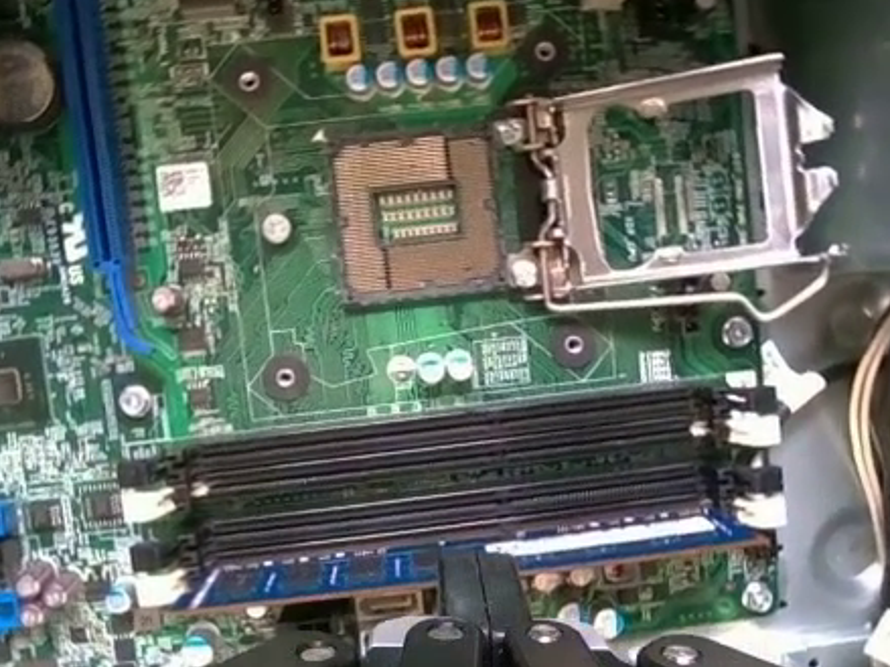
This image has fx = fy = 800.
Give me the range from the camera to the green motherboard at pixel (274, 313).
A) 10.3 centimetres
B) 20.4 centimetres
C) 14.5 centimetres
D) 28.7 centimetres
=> B
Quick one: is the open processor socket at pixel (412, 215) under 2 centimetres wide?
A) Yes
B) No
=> B
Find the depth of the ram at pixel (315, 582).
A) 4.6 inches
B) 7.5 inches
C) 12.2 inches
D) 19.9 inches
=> B
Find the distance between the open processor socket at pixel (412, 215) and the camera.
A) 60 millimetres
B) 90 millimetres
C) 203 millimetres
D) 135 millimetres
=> C
